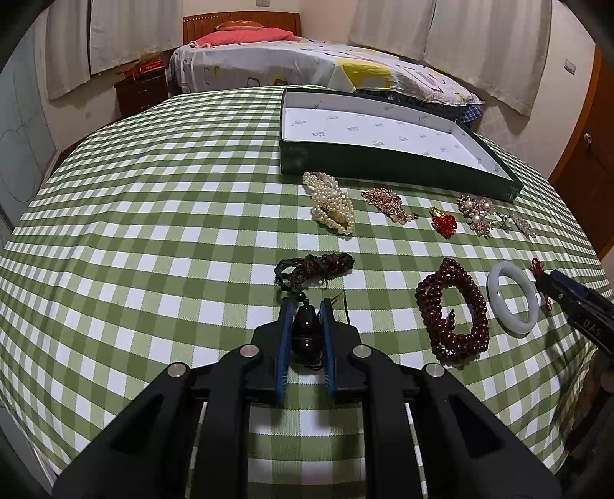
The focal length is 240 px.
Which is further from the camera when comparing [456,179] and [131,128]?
[131,128]

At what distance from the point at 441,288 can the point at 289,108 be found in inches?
13.08

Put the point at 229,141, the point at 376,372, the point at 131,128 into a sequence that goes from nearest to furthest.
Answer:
1. the point at 376,372
2. the point at 229,141
3. the point at 131,128

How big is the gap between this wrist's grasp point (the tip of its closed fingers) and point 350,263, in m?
0.042

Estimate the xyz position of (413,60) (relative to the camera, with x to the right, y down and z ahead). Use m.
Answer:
(0.830, -1.465, 1.263)

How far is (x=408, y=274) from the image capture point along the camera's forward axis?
15.5 cm

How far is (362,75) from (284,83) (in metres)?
0.249

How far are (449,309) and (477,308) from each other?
2.3cm

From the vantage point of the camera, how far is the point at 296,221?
0.176m

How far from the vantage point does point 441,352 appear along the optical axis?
115mm

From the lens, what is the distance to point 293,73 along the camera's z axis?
1.847ft

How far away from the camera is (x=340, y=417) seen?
96mm

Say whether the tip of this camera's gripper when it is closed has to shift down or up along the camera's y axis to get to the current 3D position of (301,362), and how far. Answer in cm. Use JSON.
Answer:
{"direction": "down", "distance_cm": 2.3}

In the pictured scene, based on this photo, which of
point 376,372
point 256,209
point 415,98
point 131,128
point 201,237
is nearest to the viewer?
point 376,372

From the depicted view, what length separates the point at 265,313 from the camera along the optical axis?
12.9 cm

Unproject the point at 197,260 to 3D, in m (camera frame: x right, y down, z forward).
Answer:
(-0.074, 0.008, 0.147)

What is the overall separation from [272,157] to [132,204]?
0.149 m

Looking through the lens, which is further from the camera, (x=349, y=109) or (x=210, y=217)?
(x=349, y=109)

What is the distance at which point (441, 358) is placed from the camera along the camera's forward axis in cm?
11.5

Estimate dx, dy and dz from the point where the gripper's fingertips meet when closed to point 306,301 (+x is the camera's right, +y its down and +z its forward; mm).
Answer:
(0, -4, 2)

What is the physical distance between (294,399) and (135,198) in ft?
0.713

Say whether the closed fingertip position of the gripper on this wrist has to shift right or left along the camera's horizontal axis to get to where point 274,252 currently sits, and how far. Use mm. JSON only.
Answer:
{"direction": "left", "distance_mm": 22}

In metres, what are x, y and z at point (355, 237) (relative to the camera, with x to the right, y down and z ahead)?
(0.036, -0.008, 0.171)

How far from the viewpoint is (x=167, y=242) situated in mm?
154

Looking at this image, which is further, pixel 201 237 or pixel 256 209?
pixel 256 209

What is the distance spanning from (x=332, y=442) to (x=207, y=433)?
7.9cm

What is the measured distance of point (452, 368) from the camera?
11.2 centimetres
